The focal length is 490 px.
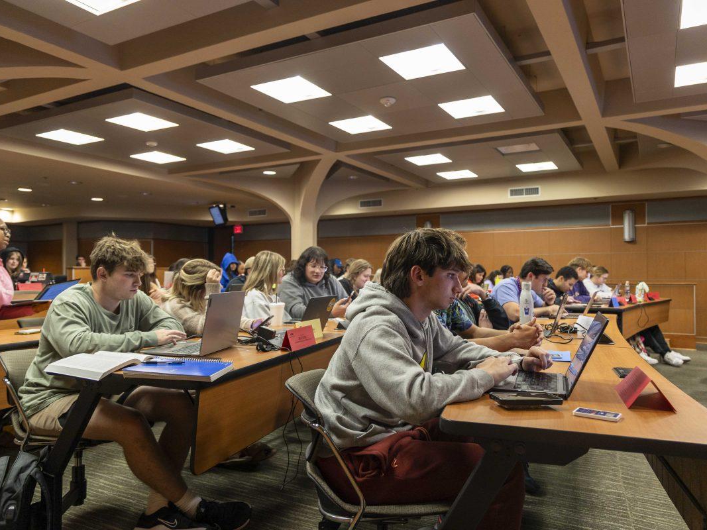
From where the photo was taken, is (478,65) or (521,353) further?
(478,65)

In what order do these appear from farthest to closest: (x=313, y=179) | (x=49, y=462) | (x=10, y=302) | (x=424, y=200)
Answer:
(x=424, y=200) > (x=313, y=179) > (x=10, y=302) > (x=49, y=462)

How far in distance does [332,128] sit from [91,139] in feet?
10.8

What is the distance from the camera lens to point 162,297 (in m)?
3.11

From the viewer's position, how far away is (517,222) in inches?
401

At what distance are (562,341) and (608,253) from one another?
7.72 m

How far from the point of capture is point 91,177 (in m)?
8.49

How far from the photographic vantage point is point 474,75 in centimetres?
449

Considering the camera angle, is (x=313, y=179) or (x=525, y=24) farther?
(x=313, y=179)

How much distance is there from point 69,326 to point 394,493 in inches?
56.9

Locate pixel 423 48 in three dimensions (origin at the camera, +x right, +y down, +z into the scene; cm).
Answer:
(57, -177, 396)

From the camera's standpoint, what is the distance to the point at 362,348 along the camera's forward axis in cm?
134

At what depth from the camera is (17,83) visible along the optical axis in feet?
17.6

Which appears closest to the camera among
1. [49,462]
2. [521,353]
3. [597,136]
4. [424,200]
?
[49,462]

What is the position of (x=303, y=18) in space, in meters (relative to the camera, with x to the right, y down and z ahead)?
(-0.36, -1.80, 3.55)

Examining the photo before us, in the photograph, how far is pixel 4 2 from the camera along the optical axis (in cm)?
350

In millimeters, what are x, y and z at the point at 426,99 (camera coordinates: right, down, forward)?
(766, -1743, 5081)

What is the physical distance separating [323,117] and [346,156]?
164 cm

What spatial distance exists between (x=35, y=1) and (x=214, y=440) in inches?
131

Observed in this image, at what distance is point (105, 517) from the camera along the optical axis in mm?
2187

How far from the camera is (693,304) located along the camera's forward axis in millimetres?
8537

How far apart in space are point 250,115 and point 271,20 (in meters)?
2.24

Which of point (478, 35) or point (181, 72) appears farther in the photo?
point (181, 72)
